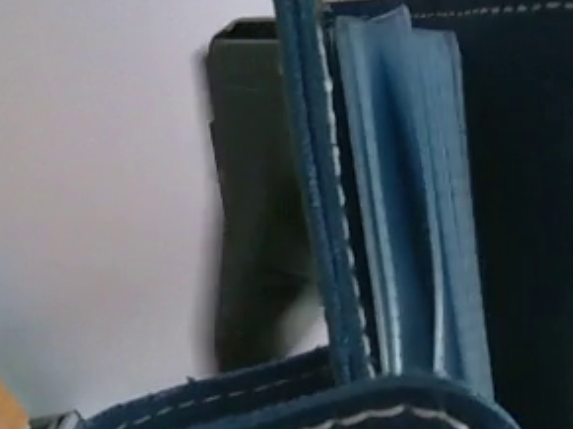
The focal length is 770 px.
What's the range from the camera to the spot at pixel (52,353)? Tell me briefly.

About 30.2 in.

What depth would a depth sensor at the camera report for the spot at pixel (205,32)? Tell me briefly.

Approximately 25.9 in.

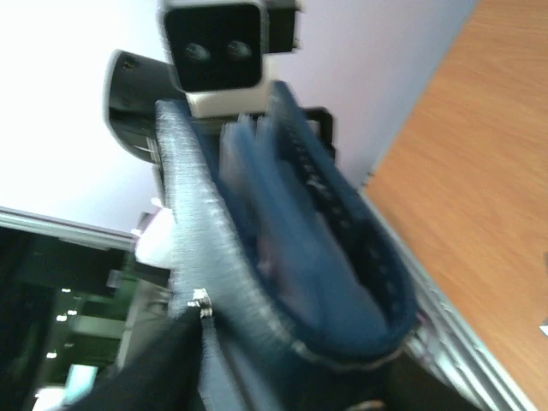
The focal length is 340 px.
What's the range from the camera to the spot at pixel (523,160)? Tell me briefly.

About 18.4 in.

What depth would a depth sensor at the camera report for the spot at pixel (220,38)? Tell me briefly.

Approximately 5.7 in.

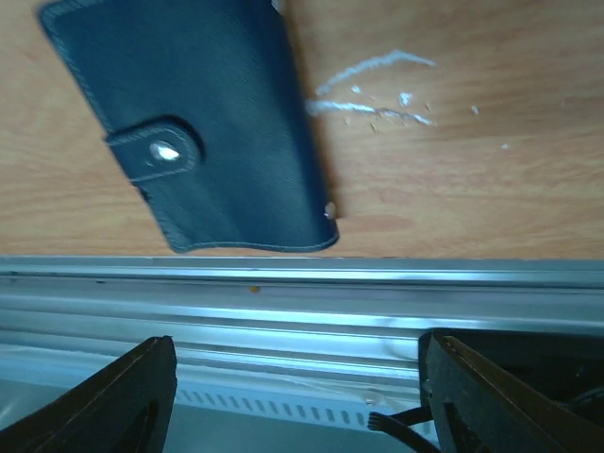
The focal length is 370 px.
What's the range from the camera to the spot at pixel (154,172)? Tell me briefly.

About 5.6 in.

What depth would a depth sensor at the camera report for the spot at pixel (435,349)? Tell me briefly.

Approximately 3.7 in.

